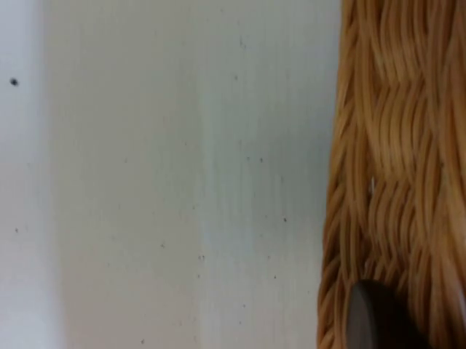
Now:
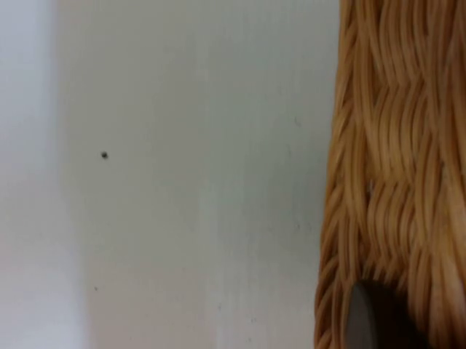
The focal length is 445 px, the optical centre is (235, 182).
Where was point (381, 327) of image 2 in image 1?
on the gripper
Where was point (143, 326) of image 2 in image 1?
[76, 268]
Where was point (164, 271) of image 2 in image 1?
[96, 208]
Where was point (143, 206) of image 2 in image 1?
[62, 136]
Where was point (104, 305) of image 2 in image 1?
[27, 247]
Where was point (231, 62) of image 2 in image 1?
out of view
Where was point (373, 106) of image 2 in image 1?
moved
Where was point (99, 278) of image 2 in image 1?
[18, 218]
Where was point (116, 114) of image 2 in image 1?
[19, 28]
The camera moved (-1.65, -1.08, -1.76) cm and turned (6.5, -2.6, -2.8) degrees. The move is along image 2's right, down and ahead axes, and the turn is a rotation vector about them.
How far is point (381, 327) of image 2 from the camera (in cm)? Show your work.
In image 1: it moves with the camera, so can't triangulate
Estimated depth ~ 8.7 cm
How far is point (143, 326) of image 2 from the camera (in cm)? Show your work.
In image 1: (76, 268)
Lens distortion: small
With the camera's turn undone = (76, 268) rotated by (-6.5, 2.6, 2.8) degrees = (89, 312)
Shift in x = 89 - 143 = -54 px
Pixels from centre = 89 - 235 = -146 px
Depth = (focal length * move right - pixels from centre * move ahead) / shift = (445 * (-1.65) - (-146) * (-1.76)) / (-54) = (-734.25 - 256.96) / (-54) = -991.21 / (-54) = 18.4 cm
